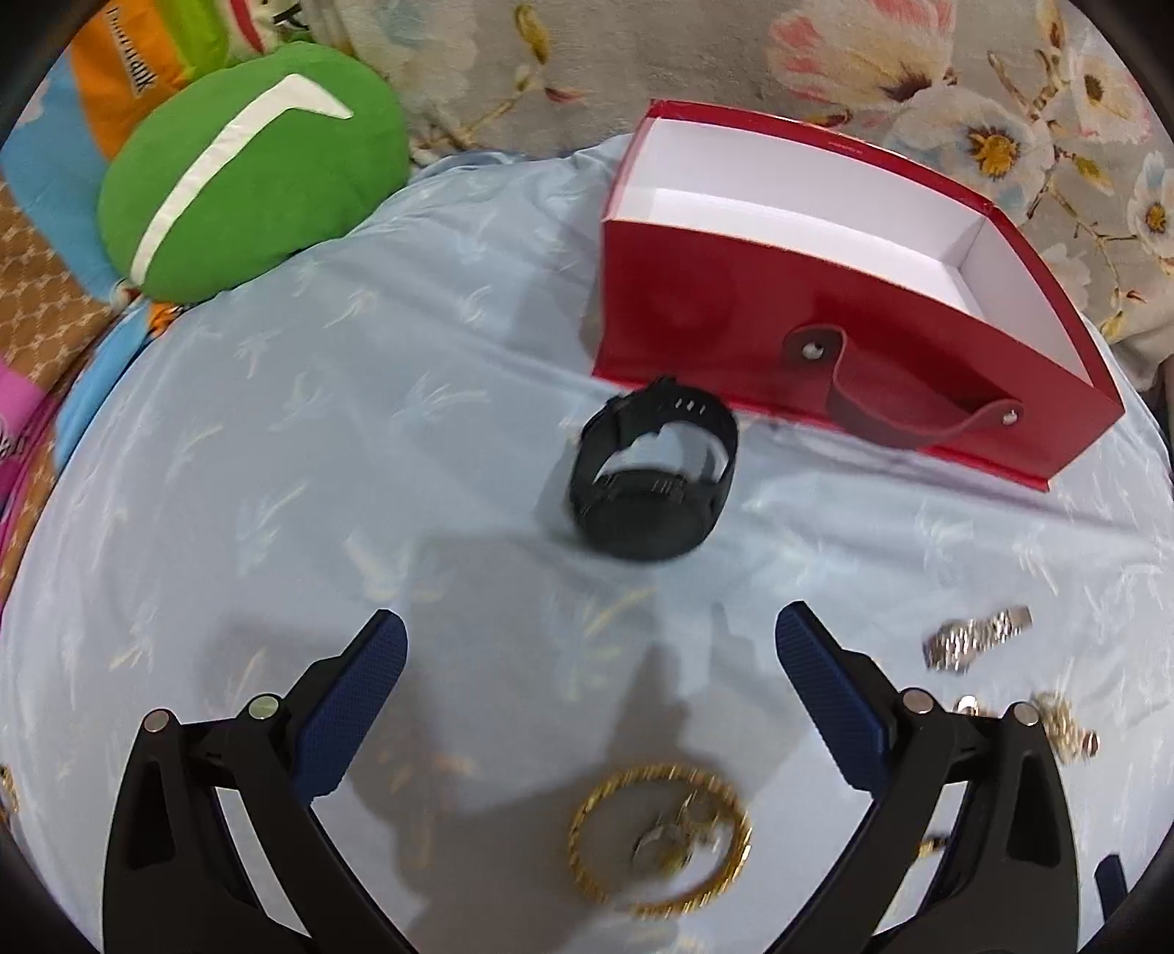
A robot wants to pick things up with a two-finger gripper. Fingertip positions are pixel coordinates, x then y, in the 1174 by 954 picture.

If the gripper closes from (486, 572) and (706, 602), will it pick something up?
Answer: No

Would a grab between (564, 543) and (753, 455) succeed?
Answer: No

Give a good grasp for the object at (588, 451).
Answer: [[559, 437], [748, 504]]

